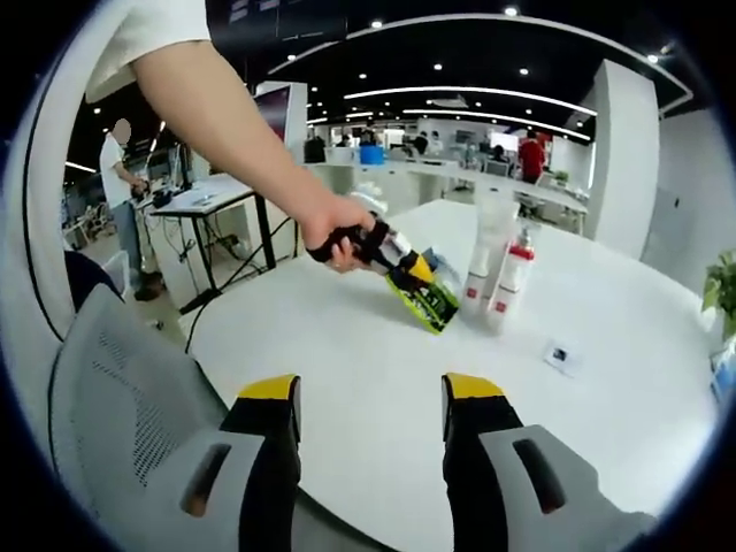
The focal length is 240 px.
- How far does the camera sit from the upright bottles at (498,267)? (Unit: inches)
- 12.1in.
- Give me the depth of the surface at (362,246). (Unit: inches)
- 13.6in.
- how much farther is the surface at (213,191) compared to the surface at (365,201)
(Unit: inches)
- 3.8in.
